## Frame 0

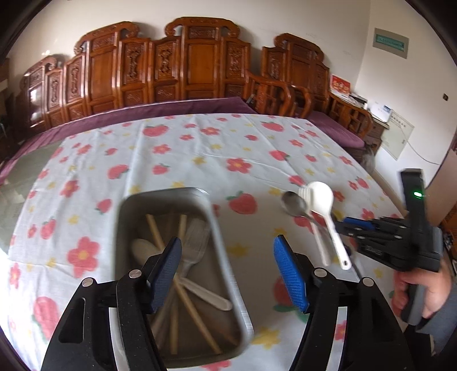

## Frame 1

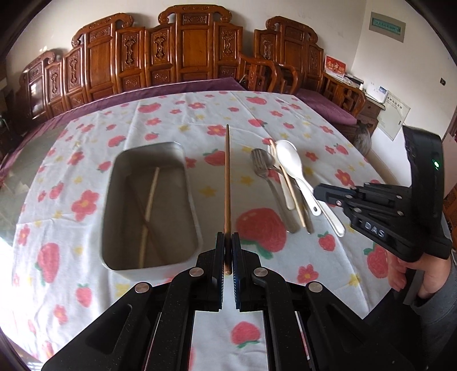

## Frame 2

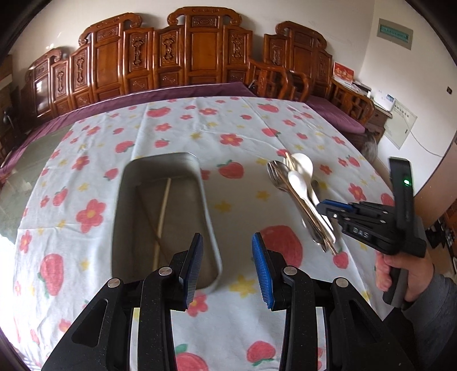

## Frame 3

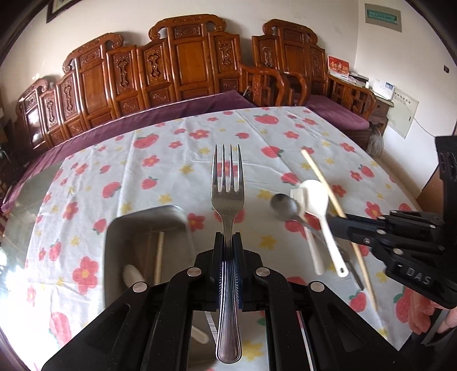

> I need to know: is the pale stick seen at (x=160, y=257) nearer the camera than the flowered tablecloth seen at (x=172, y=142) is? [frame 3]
yes
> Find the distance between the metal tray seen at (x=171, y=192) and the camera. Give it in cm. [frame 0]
approximately 23.0 cm
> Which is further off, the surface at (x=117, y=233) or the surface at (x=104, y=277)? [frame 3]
the surface at (x=117, y=233)
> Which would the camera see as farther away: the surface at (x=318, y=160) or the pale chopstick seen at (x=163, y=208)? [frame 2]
the surface at (x=318, y=160)
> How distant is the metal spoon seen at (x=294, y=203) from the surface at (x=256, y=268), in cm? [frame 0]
approximately 13.6 cm
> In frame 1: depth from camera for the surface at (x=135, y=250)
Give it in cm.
approximately 21.3 cm
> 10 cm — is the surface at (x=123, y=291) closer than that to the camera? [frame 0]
yes
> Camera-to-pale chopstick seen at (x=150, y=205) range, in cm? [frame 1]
approximately 26.2 cm
